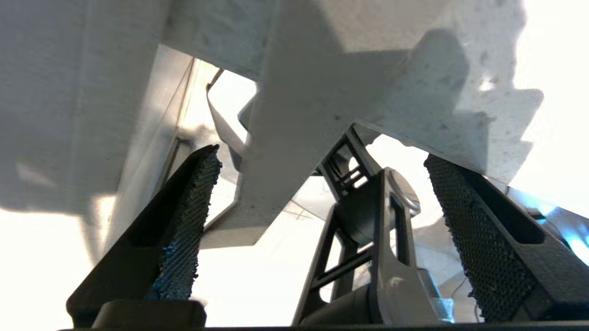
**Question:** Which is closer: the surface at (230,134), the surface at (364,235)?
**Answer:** The surface at (364,235)

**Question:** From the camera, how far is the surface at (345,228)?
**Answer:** 0.587 m

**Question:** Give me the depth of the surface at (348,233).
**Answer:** 0.585 m

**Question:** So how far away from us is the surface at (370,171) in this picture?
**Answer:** 0.593 m

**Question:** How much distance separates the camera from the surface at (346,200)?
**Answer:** 0.603 m

